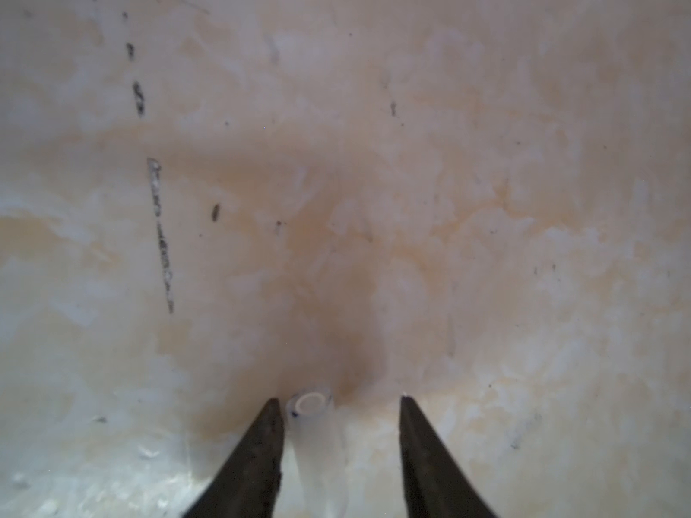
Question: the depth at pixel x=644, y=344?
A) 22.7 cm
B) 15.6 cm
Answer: B

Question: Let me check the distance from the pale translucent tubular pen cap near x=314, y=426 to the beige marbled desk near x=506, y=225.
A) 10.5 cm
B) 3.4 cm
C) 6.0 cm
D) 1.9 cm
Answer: A

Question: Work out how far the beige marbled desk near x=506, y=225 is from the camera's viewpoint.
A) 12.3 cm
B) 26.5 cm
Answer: A

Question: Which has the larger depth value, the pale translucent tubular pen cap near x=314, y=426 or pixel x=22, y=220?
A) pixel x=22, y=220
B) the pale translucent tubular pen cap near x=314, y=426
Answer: B

